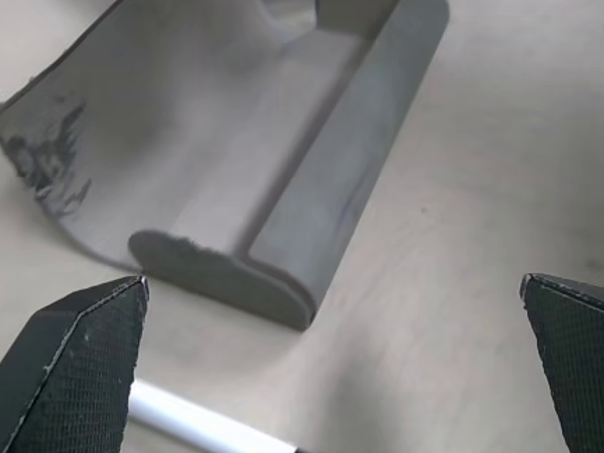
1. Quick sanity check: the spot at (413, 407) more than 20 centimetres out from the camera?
no
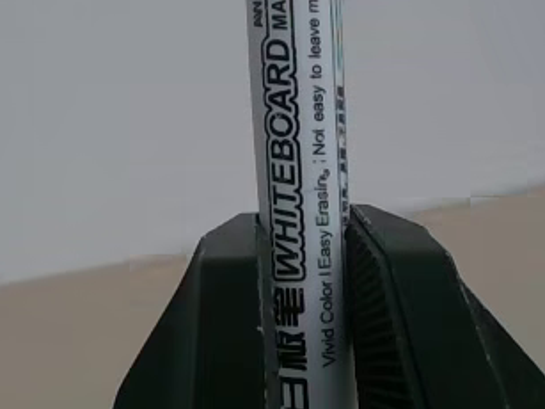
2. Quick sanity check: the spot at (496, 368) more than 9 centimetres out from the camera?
no
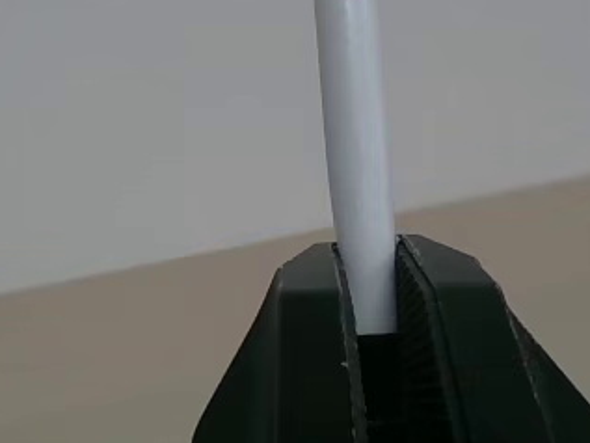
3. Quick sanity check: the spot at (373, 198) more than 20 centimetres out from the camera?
no
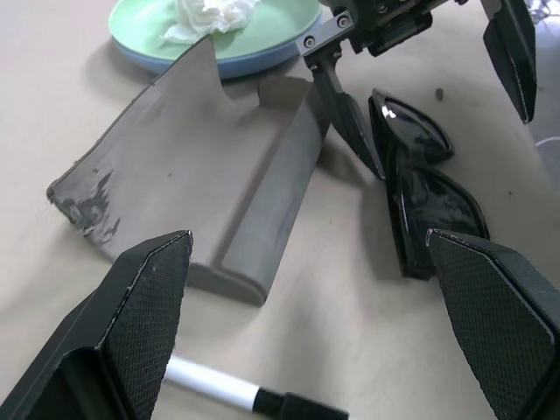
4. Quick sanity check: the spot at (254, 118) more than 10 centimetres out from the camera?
yes
